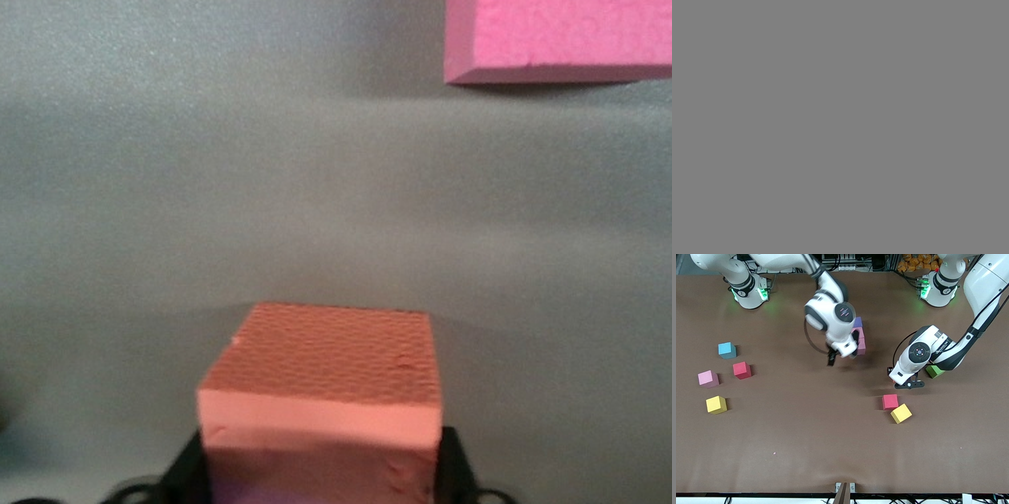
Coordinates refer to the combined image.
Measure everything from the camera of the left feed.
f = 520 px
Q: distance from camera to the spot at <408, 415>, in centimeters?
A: 12.1 cm
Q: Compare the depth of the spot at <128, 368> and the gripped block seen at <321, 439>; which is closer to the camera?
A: the gripped block seen at <321, 439>
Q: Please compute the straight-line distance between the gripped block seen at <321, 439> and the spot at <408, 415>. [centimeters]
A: 2.3 cm
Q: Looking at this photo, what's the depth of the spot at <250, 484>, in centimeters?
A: 13.2 cm
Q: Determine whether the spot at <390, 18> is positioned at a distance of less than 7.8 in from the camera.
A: yes
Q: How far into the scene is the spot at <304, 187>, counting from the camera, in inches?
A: 6.7 in
